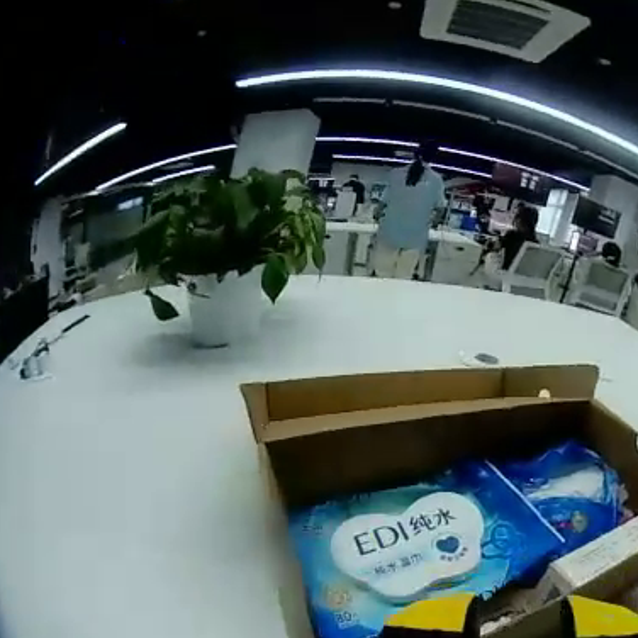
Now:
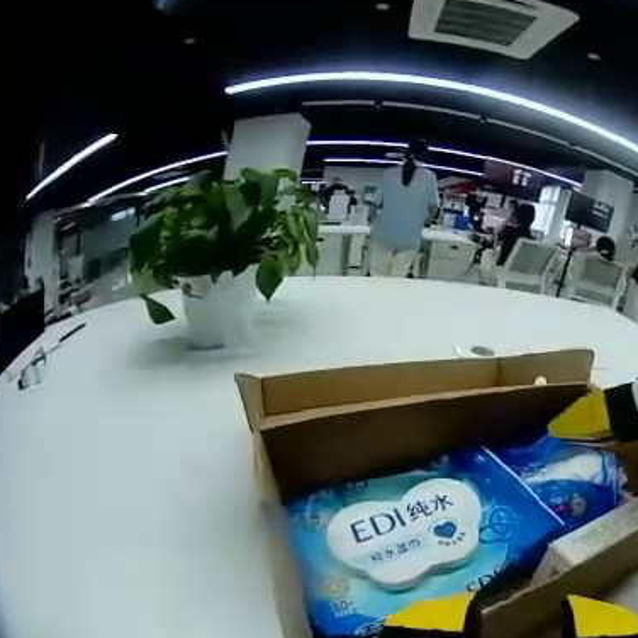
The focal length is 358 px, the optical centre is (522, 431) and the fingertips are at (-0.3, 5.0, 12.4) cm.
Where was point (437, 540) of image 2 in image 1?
[439, 555]
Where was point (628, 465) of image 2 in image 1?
[629, 482]
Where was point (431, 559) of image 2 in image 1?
[434, 573]
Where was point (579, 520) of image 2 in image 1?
[580, 538]
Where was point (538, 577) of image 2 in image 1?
[538, 595]
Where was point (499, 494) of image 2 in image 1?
[501, 510]
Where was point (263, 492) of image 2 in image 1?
[267, 502]
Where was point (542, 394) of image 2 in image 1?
[545, 410]
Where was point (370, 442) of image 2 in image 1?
[374, 454]
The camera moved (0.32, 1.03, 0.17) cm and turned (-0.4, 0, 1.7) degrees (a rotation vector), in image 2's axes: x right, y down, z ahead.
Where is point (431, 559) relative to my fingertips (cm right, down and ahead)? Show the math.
Same point in image 1: (434, 573)
Lens distortion: too large to triangulate
Depth ≈ 20.7 cm
Right of the camera ≈ -5.6 cm
Down from the camera ≈ 7.9 cm
From the fingertips = (right, down, depth) - fingertips = (-5.6, 7.9, 20.7) - (-0.3, 5.0, 12.4) = (-5.3, 2.9, 8.3) cm
Between the fingers? no
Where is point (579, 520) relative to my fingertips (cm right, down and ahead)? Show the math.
Same point in image 1: (580, 538)
Lens distortion: too large to triangulate
Depth ≈ 26.4 cm
Right of the camera ≈ 4.3 cm
Down from the camera ≈ 6.7 cm
From the fingertips = (right, down, depth) - fingertips = (4.3, 6.7, 26.4) - (-0.3, 5.0, 12.4) = (4.6, 1.7, 14.0) cm
Between the fingers? no
